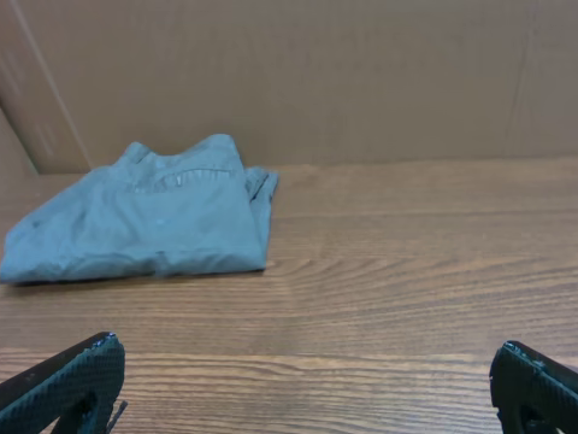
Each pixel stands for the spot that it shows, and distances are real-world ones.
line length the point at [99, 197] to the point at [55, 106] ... 24cm
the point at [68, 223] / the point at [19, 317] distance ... 10cm
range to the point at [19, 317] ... 37cm
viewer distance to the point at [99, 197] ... 48cm
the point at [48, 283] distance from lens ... 42cm
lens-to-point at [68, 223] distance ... 43cm
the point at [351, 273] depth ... 38cm
